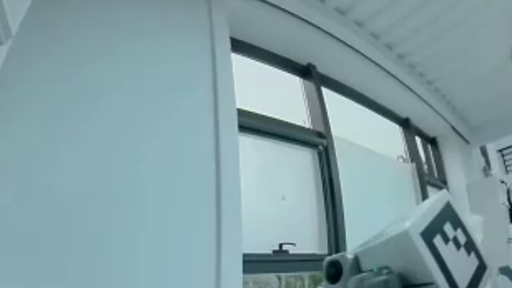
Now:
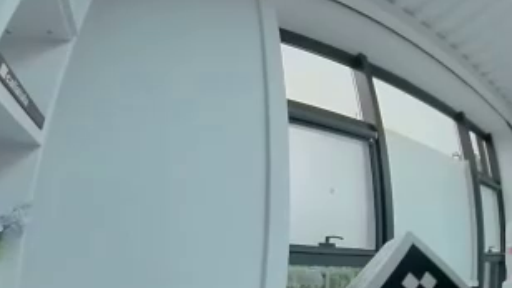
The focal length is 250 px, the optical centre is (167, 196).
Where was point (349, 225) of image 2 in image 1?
[301, 231]
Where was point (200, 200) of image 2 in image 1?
[147, 214]
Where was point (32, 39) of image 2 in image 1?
out of view
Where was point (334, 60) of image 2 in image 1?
[284, 70]
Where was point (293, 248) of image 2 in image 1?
[247, 257]
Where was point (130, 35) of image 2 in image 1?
[75, 40]
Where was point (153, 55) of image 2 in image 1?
[98, 61]
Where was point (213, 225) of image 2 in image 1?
[162, 240]
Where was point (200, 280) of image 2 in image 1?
out of view
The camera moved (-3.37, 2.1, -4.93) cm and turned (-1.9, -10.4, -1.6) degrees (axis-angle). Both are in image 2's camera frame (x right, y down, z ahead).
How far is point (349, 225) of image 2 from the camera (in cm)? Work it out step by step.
Same point in image 1: (301, 231)
Lens distortion: too large to triangulate
Estimated depth ≈ 129.9 cm
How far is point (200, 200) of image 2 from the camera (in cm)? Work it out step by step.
Same point in image 1: (147, 214)
Lens distortion: small
Corrected for the turn = (147, 214) rotated by (1.9, 10.4, 1.6) degrees = (192, 206)
Parallax in x = 192 - 200 = -8 px, too small to triangulate
Estimated depth ≈ 90.9 cm
